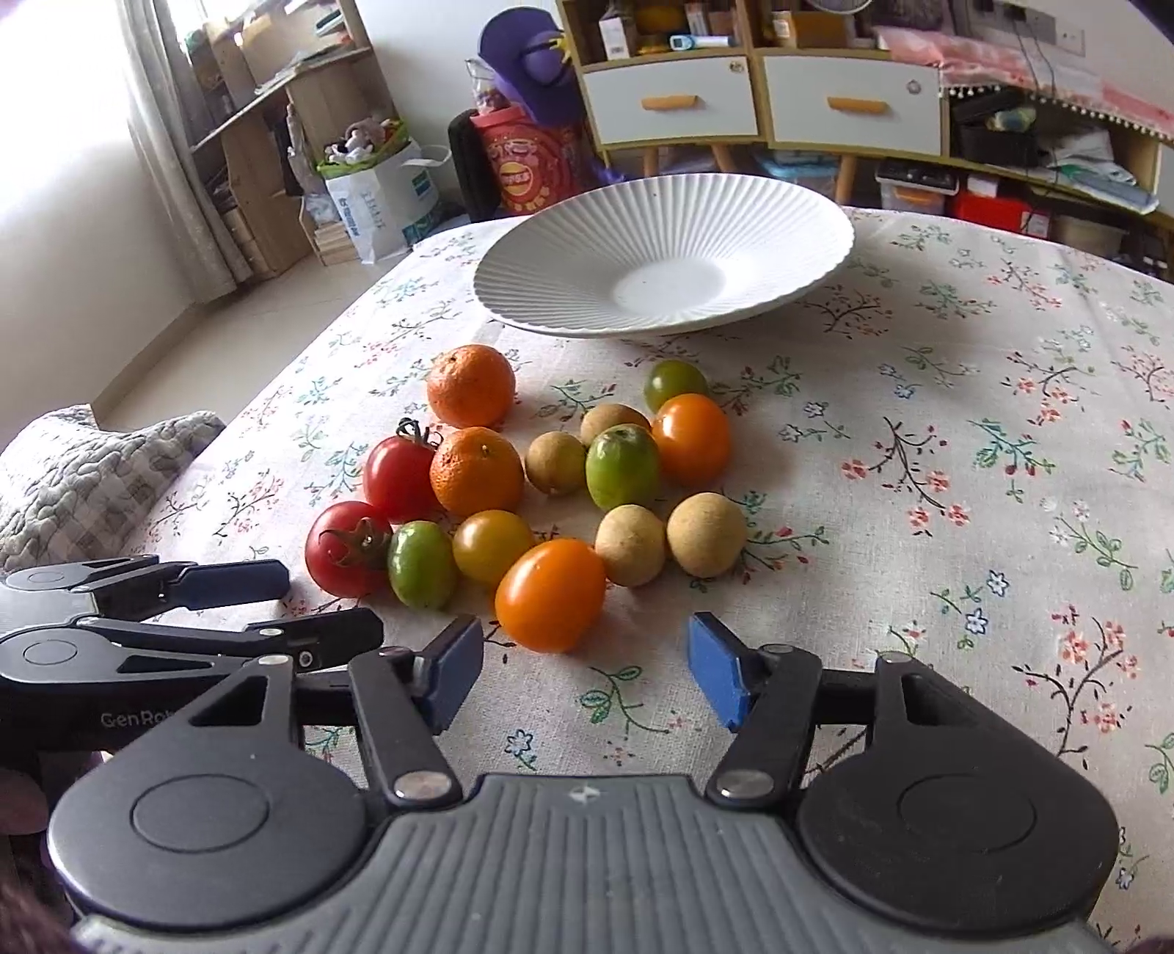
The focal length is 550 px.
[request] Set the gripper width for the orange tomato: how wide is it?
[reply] 31 millimeters
